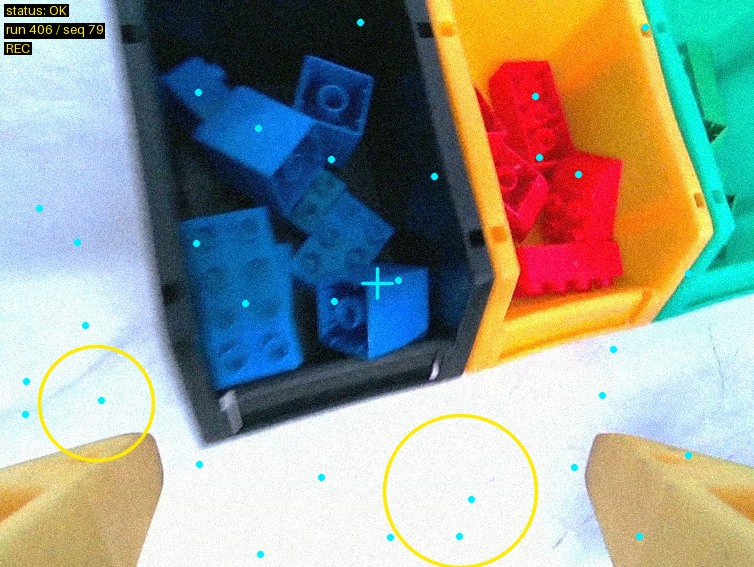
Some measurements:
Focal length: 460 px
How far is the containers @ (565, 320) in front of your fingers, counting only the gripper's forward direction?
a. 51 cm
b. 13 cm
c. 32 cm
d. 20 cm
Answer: b. 13 cm
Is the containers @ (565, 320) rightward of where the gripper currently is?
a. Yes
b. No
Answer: a. Yes
